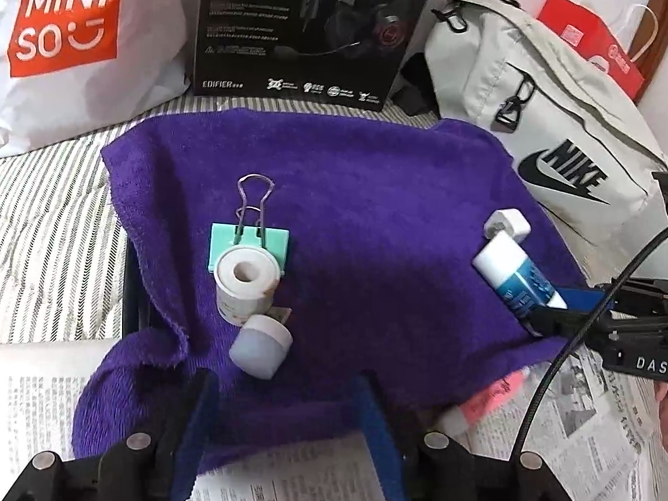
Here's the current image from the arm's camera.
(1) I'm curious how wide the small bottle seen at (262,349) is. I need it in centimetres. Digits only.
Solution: 2.4
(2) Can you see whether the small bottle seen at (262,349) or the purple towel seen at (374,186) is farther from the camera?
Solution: purple towel
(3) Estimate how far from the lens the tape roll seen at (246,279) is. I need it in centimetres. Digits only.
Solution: 15.4
